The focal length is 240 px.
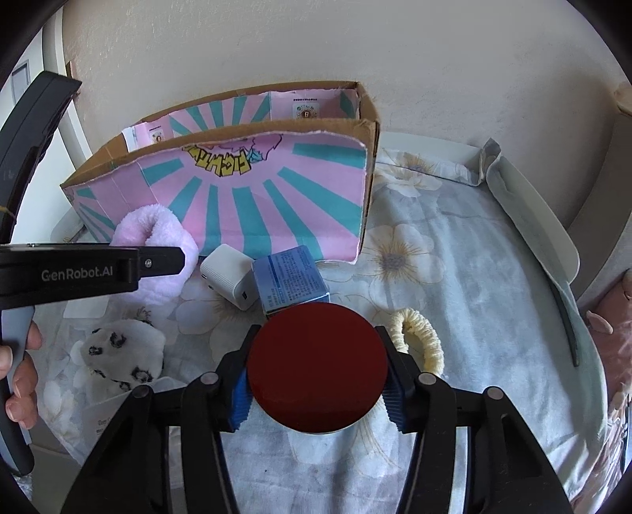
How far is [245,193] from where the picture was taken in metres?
0.14

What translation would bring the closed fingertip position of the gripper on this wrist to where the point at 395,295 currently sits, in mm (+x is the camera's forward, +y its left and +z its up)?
(25, -51, 19)

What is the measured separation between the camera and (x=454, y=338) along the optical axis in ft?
0.43

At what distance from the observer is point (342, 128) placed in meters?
0.10

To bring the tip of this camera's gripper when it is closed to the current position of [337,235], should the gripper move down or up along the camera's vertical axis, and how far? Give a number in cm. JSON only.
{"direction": "up", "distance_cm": 5.8}

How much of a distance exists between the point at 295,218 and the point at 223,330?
86 millimetres

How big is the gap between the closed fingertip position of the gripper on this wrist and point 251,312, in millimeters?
50

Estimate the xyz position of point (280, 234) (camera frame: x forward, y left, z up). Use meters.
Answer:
(0.161, 0.024, 0.023)

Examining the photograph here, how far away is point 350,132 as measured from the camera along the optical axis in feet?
0.34

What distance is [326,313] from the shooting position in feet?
0.30

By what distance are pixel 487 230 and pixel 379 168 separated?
0.458ft

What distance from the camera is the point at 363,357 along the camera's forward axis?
0.08m

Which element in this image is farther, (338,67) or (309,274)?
(338,67)

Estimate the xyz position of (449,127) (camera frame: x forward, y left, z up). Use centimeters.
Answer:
(22.9, -16.5, 17.4)

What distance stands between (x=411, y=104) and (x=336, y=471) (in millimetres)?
336

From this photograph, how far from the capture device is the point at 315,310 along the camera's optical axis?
9.3cm

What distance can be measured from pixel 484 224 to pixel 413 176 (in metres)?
0.10

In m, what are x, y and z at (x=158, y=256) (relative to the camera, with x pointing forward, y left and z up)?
(0.114, 0.087, 0.007)

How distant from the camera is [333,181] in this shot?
0.13 meters

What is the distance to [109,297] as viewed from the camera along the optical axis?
0.17 metres

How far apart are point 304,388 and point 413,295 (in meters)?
0.11

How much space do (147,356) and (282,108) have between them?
10.35 inches

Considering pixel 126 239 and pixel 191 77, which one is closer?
pixel 126 239

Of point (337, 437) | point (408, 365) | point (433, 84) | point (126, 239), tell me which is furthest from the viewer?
point (433, 84)

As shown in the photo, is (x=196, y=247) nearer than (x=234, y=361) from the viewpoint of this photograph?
No

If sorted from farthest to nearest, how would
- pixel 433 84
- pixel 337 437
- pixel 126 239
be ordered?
pixel 433 84 > pixel 126 239 > pixel 337 437

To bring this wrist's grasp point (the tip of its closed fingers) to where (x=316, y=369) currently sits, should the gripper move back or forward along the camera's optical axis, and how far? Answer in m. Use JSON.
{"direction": "back", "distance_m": 0.050}
